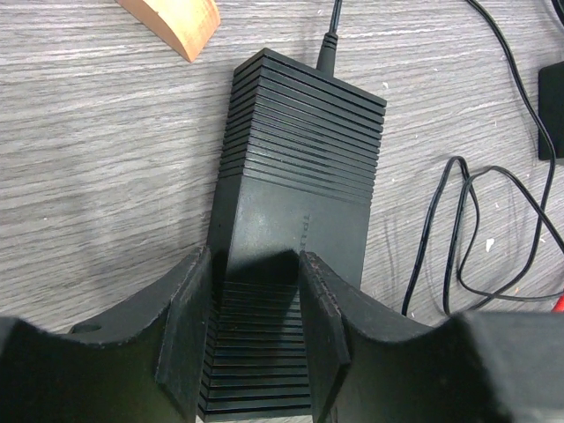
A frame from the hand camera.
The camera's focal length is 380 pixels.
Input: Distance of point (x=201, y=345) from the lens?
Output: 4.5 inches
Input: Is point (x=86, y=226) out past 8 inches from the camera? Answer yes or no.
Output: no
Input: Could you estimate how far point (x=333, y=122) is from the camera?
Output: 6.2 inches
